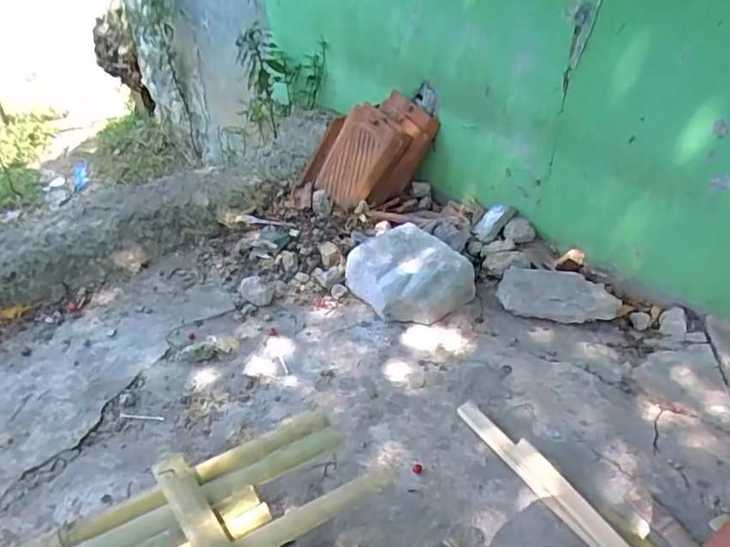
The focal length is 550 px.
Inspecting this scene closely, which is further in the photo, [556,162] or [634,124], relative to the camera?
[556,162]

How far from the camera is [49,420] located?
0.976 meters

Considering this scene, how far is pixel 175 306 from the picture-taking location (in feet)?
4.133

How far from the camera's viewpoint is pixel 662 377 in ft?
3.153

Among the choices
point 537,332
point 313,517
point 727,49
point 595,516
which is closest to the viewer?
point 313,517

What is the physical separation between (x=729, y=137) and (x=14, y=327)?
1415mm

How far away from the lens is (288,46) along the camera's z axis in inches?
81.39

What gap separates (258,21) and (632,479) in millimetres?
2034

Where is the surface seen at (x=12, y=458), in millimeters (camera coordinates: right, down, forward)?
(-546, 289, 912)

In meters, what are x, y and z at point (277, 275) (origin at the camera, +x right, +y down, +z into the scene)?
(-0.205, 0.005, 1.335)

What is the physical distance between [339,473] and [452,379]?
271 millimetres

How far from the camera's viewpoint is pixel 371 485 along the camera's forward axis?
67.8cm

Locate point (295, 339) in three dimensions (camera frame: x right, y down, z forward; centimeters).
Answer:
(-14.0, 13.6, 115.0)

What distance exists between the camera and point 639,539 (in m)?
0.698

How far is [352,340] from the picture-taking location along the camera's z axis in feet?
3.686

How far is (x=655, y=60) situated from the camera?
956mm

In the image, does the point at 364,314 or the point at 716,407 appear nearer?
the point at 716,407

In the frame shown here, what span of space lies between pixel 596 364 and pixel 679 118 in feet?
1.557

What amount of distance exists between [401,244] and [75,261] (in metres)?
0.752

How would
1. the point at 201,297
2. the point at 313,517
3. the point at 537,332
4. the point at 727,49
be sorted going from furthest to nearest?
the point at 201,297, the point at 537,332, the point at 727,49, the point at 313,517

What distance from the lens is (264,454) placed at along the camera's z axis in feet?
2.451

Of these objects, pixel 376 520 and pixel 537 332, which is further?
pixel 537 332

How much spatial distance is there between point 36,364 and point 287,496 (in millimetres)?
608
